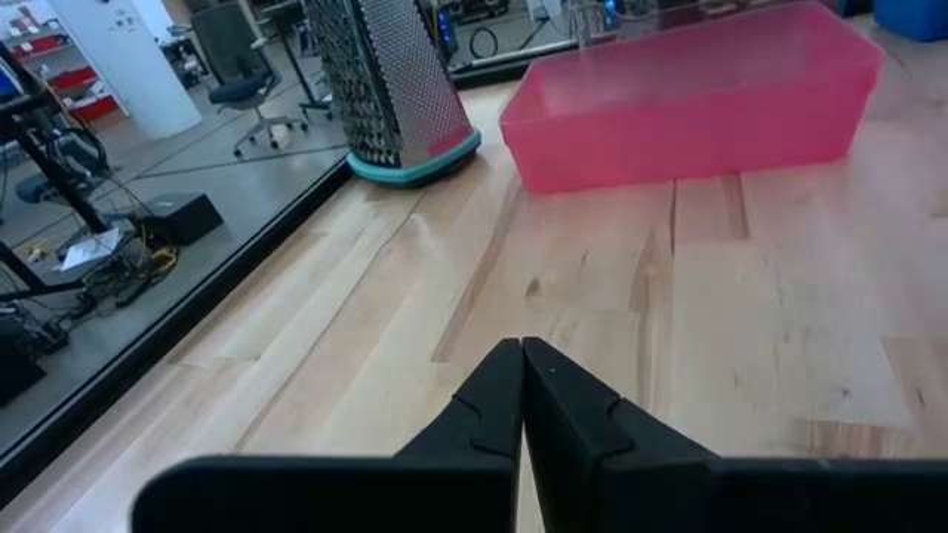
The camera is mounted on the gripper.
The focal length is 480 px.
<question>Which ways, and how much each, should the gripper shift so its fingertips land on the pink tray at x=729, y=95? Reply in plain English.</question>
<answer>Looks like 15.4 cm to the right, 5.7 cm up and 23.8 cm forward.</answer>
